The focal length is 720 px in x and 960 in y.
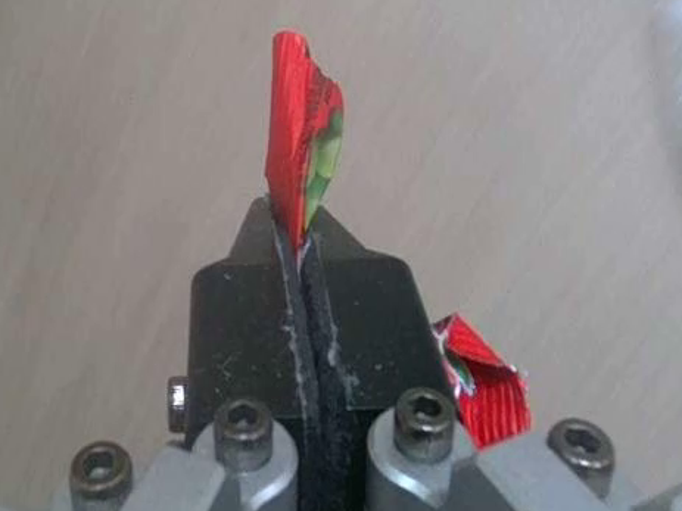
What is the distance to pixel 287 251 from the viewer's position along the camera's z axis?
0.419 ft

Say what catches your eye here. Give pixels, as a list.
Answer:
- small red scrap (301,133)

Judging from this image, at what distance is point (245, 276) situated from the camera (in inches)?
4.74

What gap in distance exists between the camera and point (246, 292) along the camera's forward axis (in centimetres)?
11.8

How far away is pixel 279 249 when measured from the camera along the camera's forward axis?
0.414 ft
